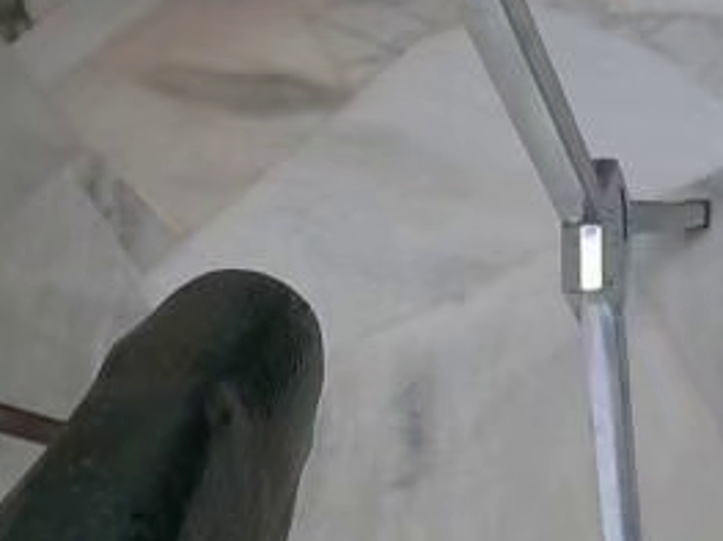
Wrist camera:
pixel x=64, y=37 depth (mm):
1283
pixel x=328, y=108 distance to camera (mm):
1094
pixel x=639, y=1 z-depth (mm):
1046
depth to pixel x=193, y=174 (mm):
1100
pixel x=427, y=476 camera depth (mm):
842
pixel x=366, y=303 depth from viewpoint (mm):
948
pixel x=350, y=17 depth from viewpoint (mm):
1161
